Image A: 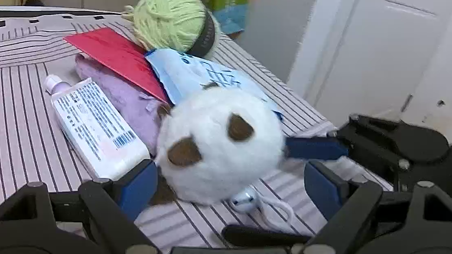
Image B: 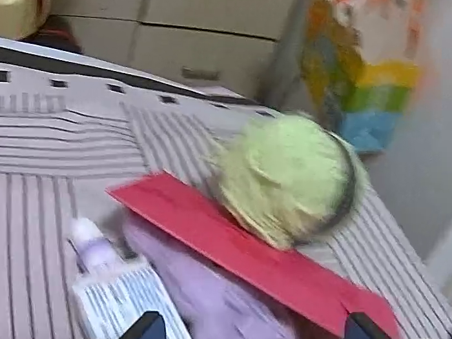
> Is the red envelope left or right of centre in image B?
right
